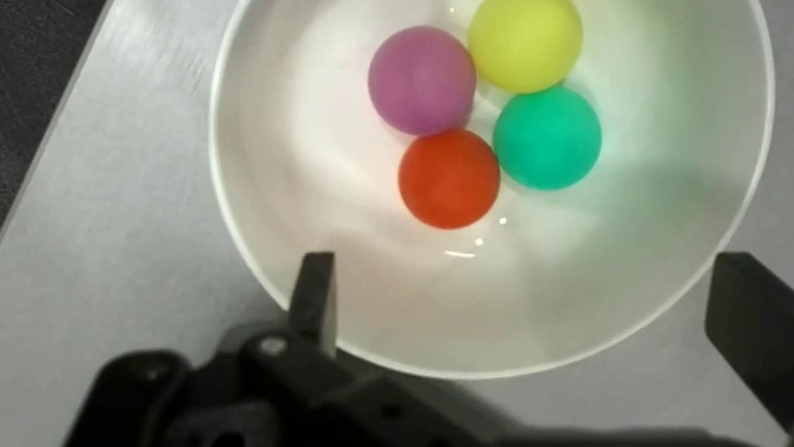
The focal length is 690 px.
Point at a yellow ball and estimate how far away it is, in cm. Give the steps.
Location: (526, 36)
Edge pixels: (471, 56), (580, 17)
Span in pixels = sqrt((580 - 471)^2 + (56 - 17)^2) = 116 px
Real span ≈ 4.2 cm
Depth = focal length * real span / span in pixels = 690 * 4.2 / 116 = 25.0 cm
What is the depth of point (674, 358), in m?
0.35
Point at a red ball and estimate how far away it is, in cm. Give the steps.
Location: (448, 180)
Edge pixels: (399, 192), (499, 169)
Span in pixels = sqrt((499 - 399)^2 + (192 - 169)^2) = 103 px
Real span ≈ 4.2 cm
Depth = focal length * real span / span in pixels = 690 * 4.2 / 103 = 28.1 cm
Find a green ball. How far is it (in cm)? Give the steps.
Location: (548, 138)
Edge pixels: (495, 153), (600, 127)
Span in pixels = sqrt((600 - 495)^2 + (153 - 127)^2) = 108 px
Real span ≈ 4.1 cm
Depth = focal length * real span / span in pixels = 690 * 4.1 / 108 = 26.2 cm
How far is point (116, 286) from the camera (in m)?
0.33
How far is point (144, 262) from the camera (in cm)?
32.4
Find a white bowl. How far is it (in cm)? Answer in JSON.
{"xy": [675, 287], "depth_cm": 24.4}
